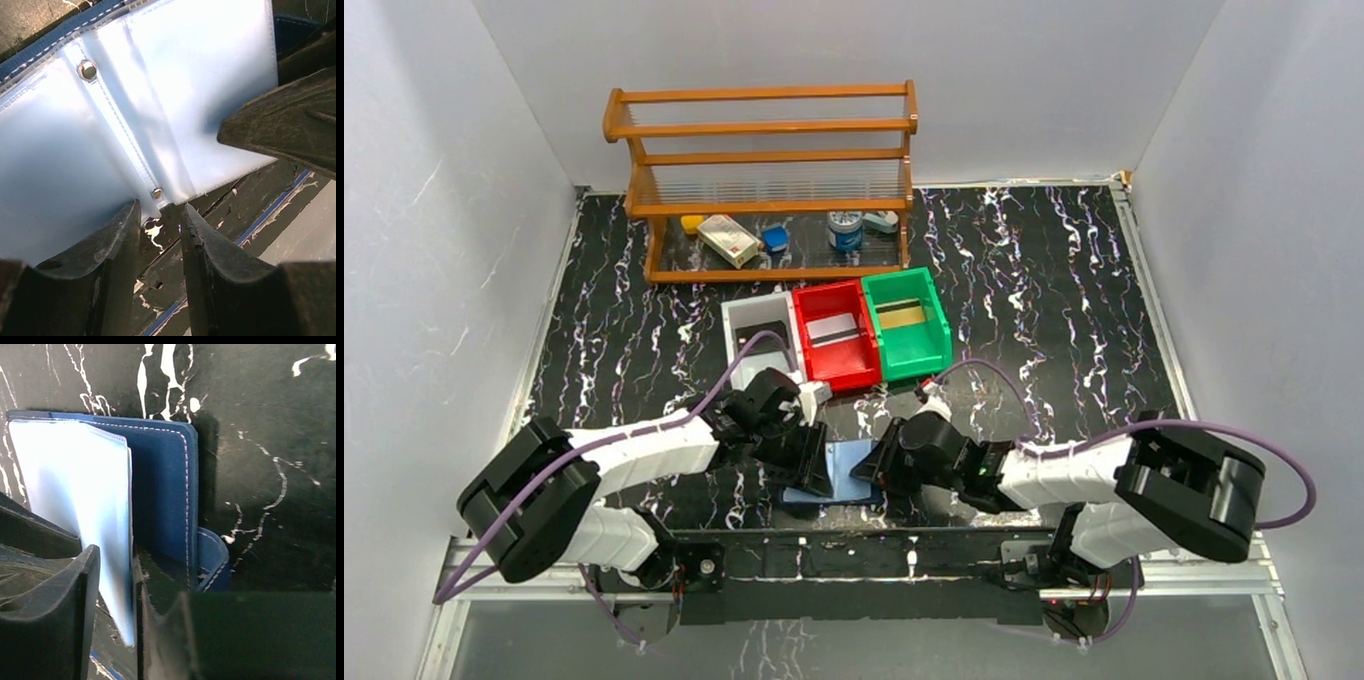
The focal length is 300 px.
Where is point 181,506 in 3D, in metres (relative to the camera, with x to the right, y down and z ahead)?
(0.005, -0.002, 0.129)

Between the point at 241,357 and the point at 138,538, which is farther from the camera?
the point at 138,538

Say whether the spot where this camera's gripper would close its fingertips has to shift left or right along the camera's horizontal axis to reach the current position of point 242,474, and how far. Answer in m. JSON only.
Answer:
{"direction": "right", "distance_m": 0.052}

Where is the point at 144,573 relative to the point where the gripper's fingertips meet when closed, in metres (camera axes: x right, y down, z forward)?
(0.019, 0.001, -0.045)

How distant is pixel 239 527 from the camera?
11.6 centimetres

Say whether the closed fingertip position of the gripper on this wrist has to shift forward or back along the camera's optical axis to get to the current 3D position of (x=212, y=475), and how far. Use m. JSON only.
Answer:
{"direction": "back", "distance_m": 0.031}

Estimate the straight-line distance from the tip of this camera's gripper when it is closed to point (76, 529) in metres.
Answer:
0.05

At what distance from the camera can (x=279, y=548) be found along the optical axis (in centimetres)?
10.9

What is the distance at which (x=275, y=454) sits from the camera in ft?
0.32

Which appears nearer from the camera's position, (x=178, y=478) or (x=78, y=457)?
(x=178, y=478)

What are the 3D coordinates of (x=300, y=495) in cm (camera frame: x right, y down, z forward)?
(3.9, -0.5, 9.8)

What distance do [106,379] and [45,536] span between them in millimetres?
100

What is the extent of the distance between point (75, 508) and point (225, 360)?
4.74 inches

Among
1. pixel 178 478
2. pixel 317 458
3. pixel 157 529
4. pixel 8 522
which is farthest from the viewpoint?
pixel 8 522

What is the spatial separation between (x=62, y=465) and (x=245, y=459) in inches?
4.56

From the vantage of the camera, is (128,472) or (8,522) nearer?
(128,472)

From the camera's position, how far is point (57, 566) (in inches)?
6.62

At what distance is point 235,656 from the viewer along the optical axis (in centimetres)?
3.1

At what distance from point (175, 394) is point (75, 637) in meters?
0.09

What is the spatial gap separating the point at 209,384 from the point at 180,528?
0.06m

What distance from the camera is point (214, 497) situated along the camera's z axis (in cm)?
11.9

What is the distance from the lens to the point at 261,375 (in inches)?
3.64

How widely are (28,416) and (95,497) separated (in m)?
0.08

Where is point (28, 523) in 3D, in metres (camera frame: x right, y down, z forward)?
(-0.084, 0.007, 0.172)

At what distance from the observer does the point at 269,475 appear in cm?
10.2

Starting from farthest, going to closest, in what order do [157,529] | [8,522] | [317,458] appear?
[8,522] → [157,529] → [317,458]

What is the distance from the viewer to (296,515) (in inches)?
3.96
